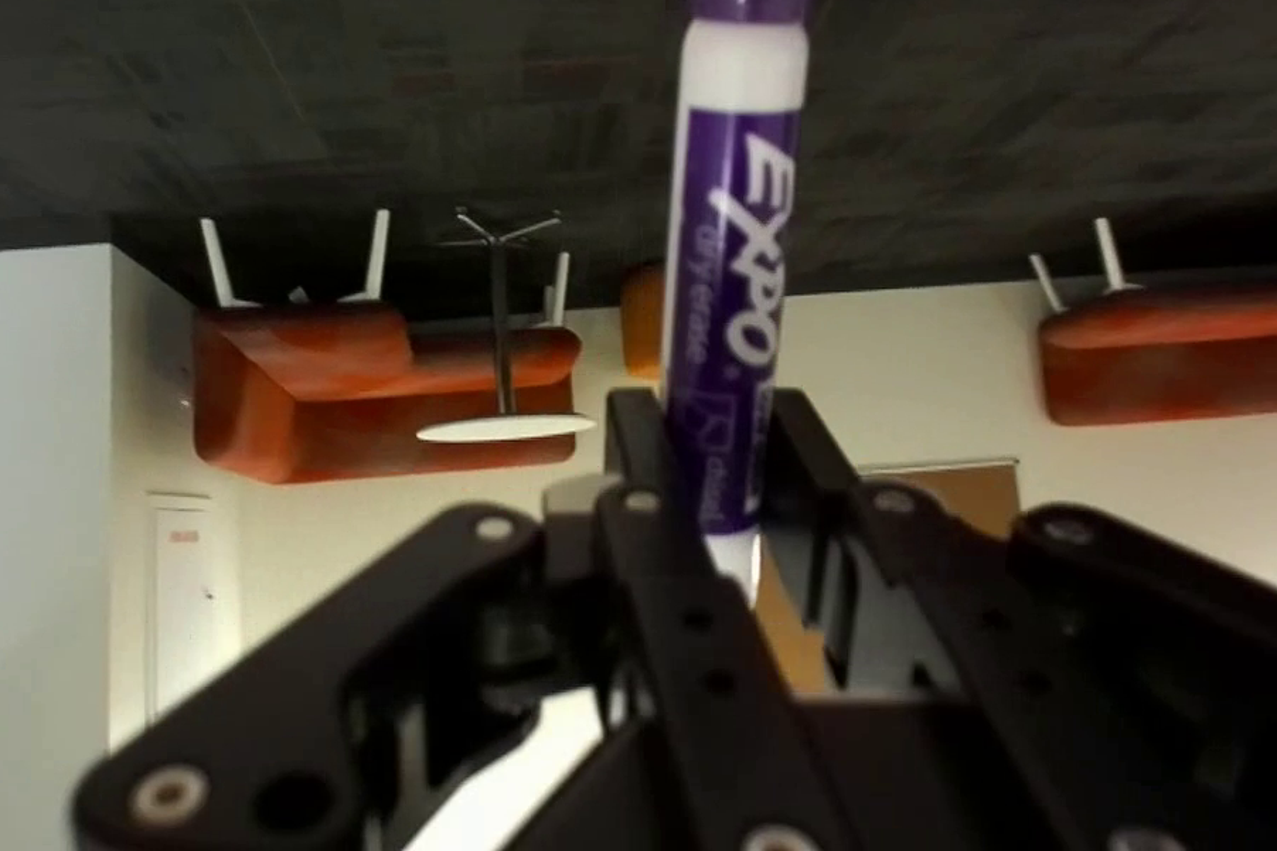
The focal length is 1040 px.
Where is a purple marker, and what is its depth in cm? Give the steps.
Location: (762, 55)
Edge pixels: (671, 202), (788, 214)
Apparent size = sqrt((788 - 671)**2 + (214 - 202)**2) = 118 px
Real size ~ 1.6 cm
Distance = focal length * real size / apparent size = 1040 * 1.6 / 118 = 14.1 cm
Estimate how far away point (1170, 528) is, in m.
4.56
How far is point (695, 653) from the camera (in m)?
0.09
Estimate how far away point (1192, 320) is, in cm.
431.0
